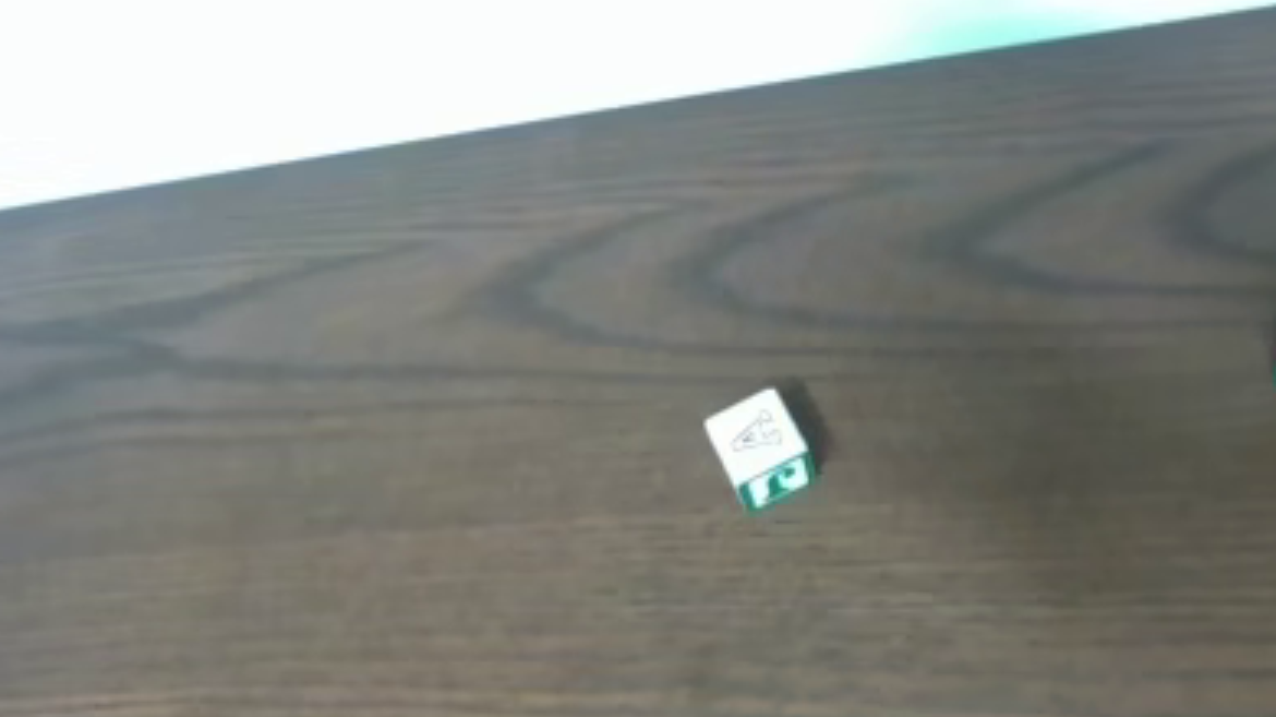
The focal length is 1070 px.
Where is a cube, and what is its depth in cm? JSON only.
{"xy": [763, 450], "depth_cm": 39.1}
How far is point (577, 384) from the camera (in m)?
0.453
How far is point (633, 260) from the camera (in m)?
0.471
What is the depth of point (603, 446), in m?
0.439
